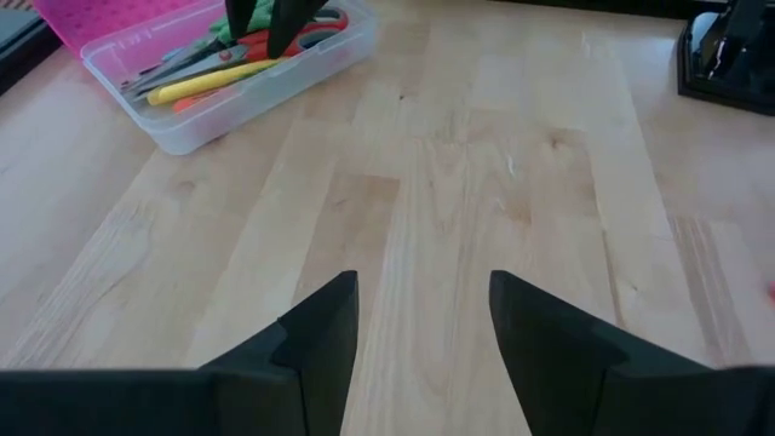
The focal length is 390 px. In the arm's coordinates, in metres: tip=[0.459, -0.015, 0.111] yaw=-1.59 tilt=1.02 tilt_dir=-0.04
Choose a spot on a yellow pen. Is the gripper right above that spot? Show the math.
Yellow pen: pixel (182, 90)
Spot straight below the gripper: (404, 397)
Error right in the image ≈ -0.179 m
Error up in the image ≈ 0.230 m
Image right, in the arm's axes = (cos(yaw), sin(yaw)) = (cos(-1.59), sin(-1.59)) = (-0.019, -1.000)
Image up, in the arm's axes = (-sin(yaw), cos(yaw)) = (1.000, -0.019)
Move = error right * image right + error up * image up = -0.179 * (-0.019, -1.000) + 0.230 * (1.000, -0.019) = (0.233, 0.175) m
Target = tip + move = (0.459, -0.015) + (0.233, 0.175) = (0.692, 0.160) m
Length of the move = sqrt(0.233^2 + 0.175^2) = 0.291 m
Lined up (within 0.02 m)? 0.291 >= 0.02, so no
